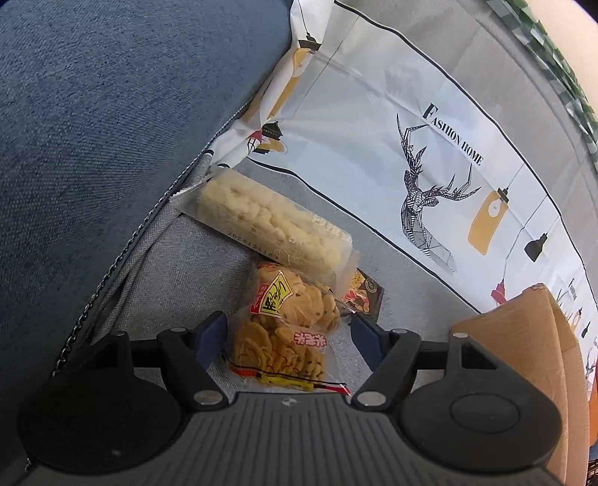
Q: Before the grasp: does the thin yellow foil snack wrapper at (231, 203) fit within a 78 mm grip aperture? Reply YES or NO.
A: YES.
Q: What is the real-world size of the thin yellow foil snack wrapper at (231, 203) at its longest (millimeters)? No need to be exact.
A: 125
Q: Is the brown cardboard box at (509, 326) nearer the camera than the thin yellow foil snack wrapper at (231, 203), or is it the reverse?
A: thin yellow foil snack wrapper
